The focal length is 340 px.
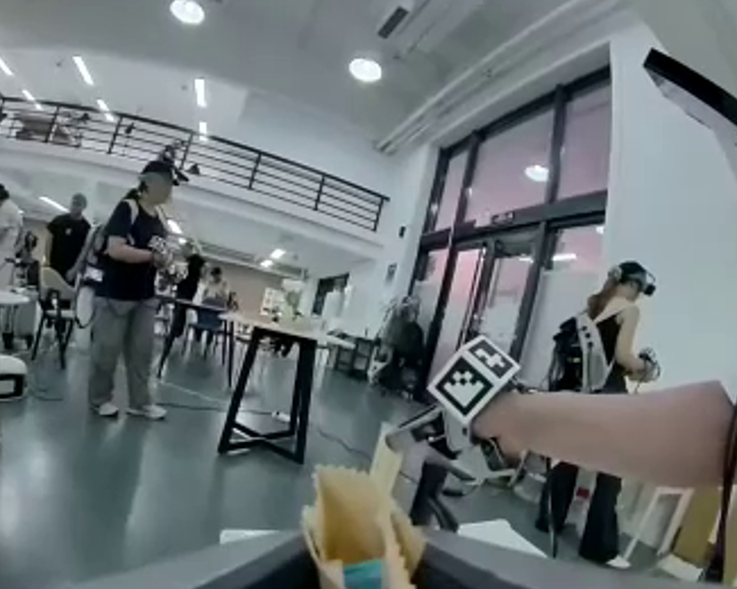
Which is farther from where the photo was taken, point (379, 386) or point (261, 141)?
point (261, 141)

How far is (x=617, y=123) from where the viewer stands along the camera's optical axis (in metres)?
2.80

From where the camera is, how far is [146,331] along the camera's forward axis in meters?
1.83

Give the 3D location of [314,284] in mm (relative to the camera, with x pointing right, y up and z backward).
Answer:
(-1388, 279, -8759)

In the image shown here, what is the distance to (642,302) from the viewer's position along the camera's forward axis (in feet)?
7.41

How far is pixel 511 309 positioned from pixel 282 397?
280.9cm

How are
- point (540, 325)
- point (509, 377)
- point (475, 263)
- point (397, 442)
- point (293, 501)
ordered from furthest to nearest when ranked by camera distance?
point (475, 263), point (540, 325), point (293, 501), point (397, 442), point (509, 377)

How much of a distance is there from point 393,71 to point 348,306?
14.355 feet

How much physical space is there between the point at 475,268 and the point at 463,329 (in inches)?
34.55

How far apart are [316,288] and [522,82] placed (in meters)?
6.32

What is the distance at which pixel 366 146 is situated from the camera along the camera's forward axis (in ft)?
23.34

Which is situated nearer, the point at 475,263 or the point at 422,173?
the point at 475,263

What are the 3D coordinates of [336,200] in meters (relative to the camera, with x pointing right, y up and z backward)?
(-0.614, 1.868, -6.796)

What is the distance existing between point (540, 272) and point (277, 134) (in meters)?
5.40

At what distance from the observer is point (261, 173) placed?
620.1 centimetres

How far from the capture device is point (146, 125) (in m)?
5.96

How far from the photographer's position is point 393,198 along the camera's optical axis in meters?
6.98

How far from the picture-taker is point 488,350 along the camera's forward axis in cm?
39.4

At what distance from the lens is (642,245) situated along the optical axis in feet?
7.78

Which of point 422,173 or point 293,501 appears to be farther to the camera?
point 422,173

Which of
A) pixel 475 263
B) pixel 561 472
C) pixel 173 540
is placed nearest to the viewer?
pixel 173 540

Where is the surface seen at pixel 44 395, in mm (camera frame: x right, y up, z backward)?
(-2027, -535, -1568)

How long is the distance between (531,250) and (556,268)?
17.02 inches
